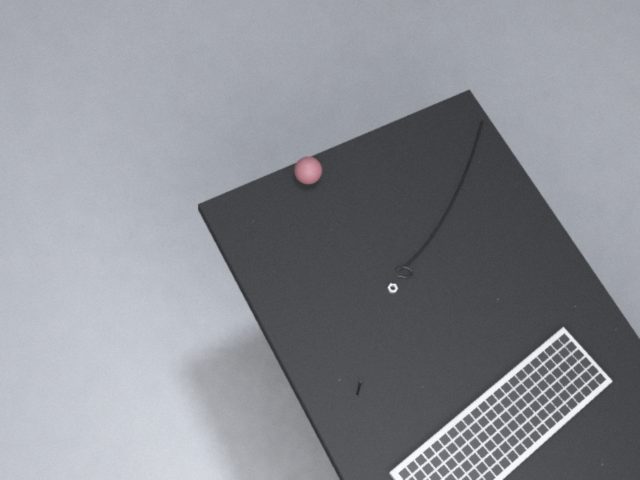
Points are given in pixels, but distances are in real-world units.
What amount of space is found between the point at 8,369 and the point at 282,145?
102.4 centimetres

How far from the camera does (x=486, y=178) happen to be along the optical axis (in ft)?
5.698

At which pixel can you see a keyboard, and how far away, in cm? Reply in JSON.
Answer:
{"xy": [510, 416], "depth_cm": 152.6}

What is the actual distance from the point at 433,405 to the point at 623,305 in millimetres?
1239

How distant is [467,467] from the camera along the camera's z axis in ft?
4.862

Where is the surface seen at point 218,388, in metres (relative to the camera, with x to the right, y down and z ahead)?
(-0.275, 0.403, 2.330)

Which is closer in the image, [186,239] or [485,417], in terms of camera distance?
[485,417]

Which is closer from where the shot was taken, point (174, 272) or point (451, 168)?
point (451, 168)

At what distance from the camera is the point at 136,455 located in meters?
2.238

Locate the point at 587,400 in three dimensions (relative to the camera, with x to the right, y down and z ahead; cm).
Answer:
(48.4, 29.1, 155.6)

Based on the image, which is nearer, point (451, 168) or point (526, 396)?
point (526, 396)

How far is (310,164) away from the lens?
1646 mm

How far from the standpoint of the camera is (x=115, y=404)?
7.497 feet

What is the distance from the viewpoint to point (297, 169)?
5.424 ft

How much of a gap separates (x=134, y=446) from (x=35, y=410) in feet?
0.913

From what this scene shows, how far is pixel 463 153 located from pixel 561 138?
3.724 ft

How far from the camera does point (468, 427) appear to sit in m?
1.513

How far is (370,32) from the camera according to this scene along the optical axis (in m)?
2.861
